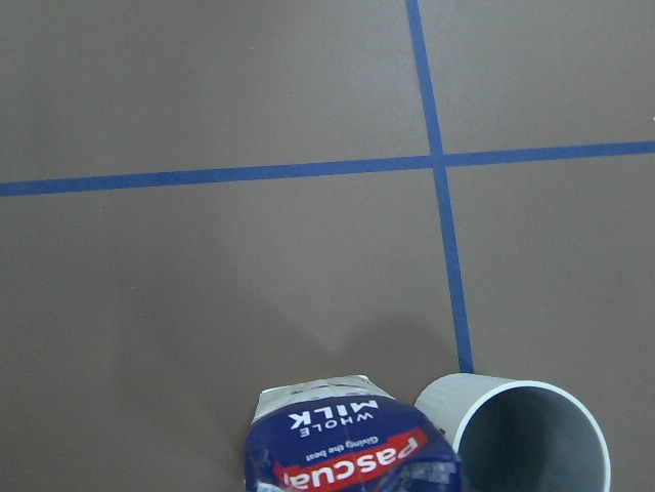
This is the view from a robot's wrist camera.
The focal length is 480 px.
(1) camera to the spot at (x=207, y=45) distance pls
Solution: 39.4 cm from the camera.
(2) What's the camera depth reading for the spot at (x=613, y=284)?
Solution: It's 39.4 cm away.
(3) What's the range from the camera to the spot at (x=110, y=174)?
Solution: Close to 36.5 cm.
